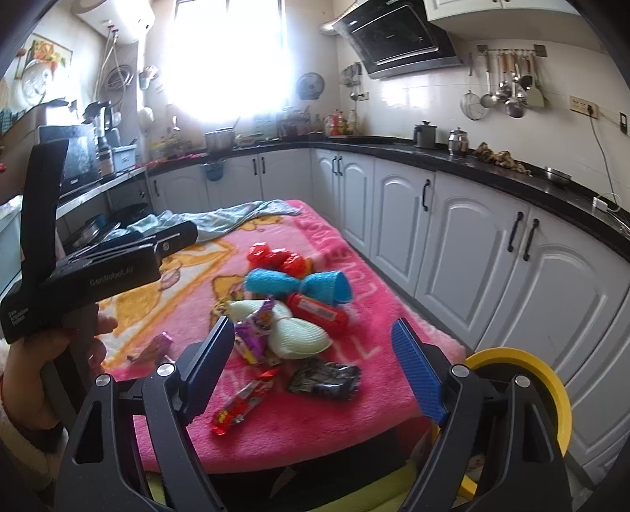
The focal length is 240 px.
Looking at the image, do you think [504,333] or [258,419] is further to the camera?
[504,333]

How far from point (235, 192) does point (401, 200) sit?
1210 millimetres

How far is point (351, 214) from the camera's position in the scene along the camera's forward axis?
4.828ft

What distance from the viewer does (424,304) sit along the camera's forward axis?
1008mm

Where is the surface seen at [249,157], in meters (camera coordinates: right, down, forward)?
(-0.473, -0.751, 1.634)

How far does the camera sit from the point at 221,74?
1.63 metres

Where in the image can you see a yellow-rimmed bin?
(548, 385)

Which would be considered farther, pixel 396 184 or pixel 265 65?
pixel 265 65

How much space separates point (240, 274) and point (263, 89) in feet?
7.13

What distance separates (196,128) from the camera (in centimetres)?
176.4

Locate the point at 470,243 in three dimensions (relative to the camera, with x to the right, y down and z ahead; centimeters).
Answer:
(54.1, -5.3, 70.3)

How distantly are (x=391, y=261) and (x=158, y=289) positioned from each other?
3.473ft

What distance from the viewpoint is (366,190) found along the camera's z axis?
1.25 meters

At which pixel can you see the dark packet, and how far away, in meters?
(325, 380), 0.244 meters

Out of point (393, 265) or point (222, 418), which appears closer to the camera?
point (222, 418)

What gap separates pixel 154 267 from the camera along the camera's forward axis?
0.11 meters

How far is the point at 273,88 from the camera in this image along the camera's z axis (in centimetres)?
188.3

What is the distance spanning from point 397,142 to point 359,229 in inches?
28.00

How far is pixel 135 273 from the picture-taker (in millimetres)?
100
